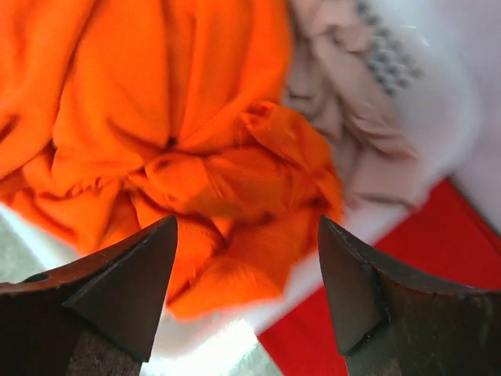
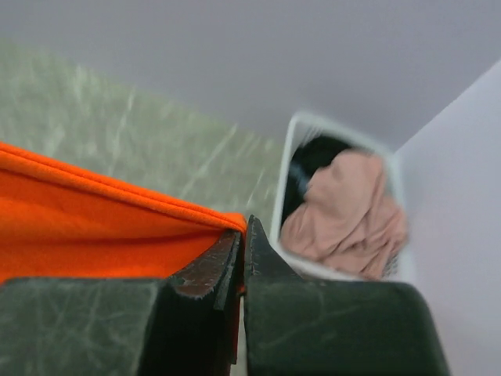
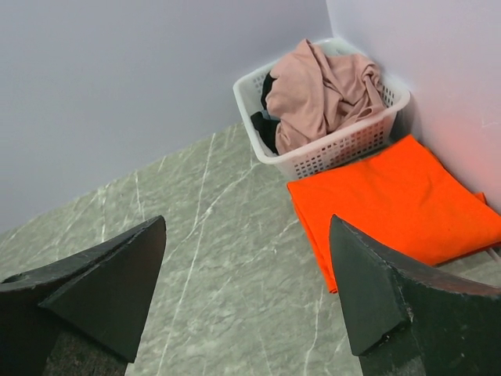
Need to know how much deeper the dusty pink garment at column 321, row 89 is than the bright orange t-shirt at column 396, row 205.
12 cm farther.

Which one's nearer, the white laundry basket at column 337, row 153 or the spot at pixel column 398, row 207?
The spot at pixel column 398, row 207 is the nearer one.

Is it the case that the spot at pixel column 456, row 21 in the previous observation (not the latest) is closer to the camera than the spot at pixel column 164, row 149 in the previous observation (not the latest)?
yep

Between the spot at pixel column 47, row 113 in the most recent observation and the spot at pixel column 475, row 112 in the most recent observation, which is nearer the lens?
It's the spot at pixel column 475, row 112 in the most recent observation.

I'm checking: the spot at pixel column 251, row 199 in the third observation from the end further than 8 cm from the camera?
yep

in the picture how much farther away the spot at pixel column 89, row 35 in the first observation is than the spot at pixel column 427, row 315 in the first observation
Roughly 7 cm.

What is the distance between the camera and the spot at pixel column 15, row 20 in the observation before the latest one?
Maybe 61 cm.

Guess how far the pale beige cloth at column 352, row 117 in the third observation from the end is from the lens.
That's 20 cm.

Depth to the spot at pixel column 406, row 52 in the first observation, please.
I'd say 19 cm.

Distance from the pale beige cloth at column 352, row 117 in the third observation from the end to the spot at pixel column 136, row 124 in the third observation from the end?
Roughly 14 cm.

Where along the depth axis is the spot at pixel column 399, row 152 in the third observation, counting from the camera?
It's roughly 49 cm from the lens.

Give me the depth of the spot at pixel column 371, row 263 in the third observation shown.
It's about 9 cm away.

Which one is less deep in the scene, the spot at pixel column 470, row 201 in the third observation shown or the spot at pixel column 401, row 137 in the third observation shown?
Looks like the spot at pixel column 470, row 201 in the third observation shown.

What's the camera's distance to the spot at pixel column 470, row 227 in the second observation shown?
Roughly 46 cm from the viewpoint.

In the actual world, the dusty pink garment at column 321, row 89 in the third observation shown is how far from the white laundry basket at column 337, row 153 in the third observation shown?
My estimate is 12 cm.

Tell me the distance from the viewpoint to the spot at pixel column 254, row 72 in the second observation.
About 62 cm.

